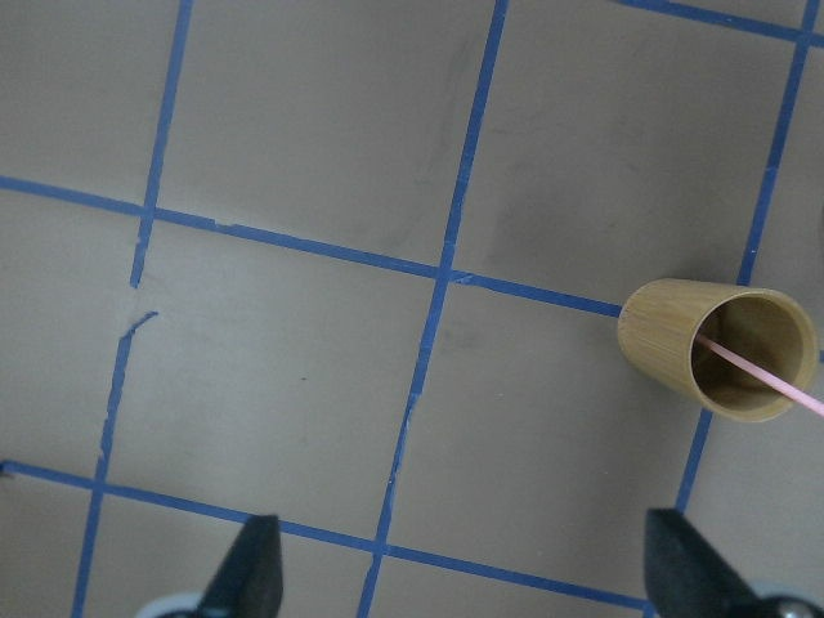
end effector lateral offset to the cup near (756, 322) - right: 8.8 in
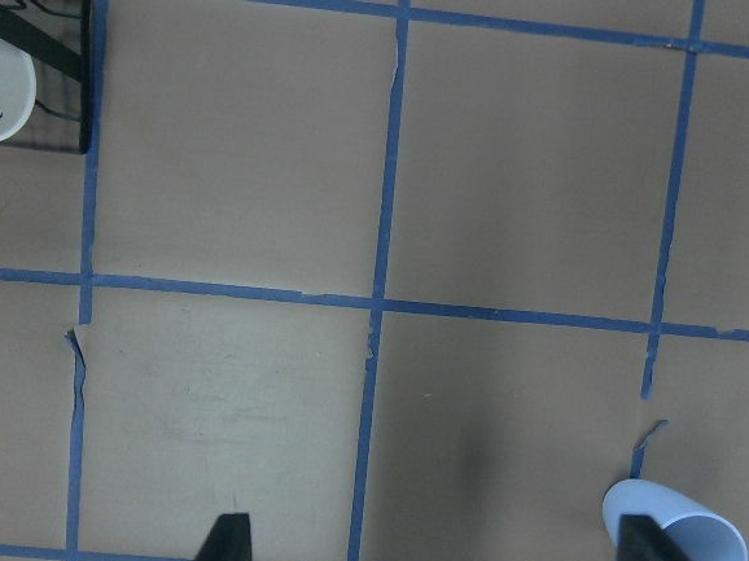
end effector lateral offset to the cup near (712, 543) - right: 9.5 in
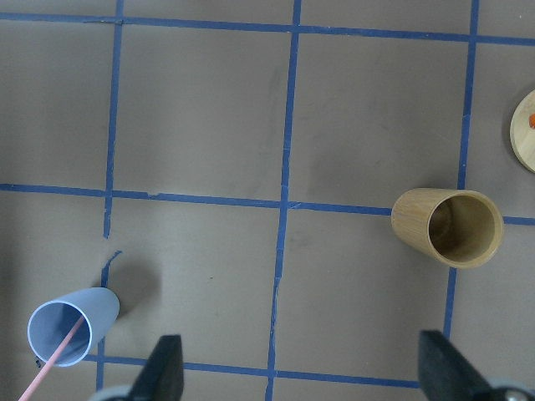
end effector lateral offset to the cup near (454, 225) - right: 8.9 in
